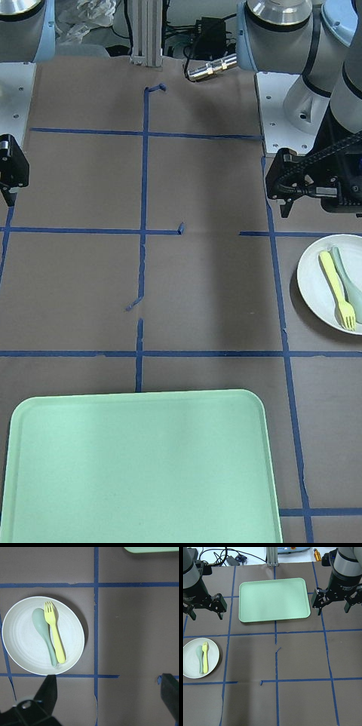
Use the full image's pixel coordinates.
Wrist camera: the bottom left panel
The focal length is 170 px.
| the plate @ (22, 644) left/right of gripper | Left |
| forward distance from the gripper tips along the tool axis to the plate @ (22, 644) | 27.7 cm |
